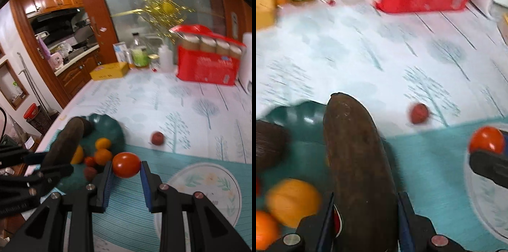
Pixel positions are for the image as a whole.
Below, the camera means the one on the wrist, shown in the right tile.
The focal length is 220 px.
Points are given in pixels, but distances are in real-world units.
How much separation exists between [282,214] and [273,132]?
9.6 cm

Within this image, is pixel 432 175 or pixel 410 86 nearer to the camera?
pixel 432 175

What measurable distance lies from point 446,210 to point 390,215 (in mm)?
186

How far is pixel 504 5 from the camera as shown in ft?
1.659

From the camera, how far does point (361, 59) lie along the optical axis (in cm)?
38.1

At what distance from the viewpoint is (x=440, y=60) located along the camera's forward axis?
40.9 centimetres

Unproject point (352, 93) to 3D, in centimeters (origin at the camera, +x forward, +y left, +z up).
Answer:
(33.6, 4.5, 5.0)

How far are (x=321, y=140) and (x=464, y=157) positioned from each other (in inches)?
7.88

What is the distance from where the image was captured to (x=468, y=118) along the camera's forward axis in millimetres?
341

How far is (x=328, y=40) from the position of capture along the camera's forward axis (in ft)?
1.320

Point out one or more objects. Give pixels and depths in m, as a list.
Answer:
- dark brown overripe banana (356, 205): 0.100 m
- dark green plate (291, 122): 0.277 m
- dark round fruit (261, 146): 0.215 m

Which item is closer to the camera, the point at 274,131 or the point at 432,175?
the point at 274,131

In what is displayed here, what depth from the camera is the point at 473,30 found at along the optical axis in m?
0.505

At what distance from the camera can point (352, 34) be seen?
0.420m

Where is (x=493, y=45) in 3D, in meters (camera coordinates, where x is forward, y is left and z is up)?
(0.484, -0.284, 0.207)

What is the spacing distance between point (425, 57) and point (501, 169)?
322mm

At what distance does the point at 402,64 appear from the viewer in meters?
0.387

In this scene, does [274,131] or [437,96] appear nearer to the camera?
[274,131]
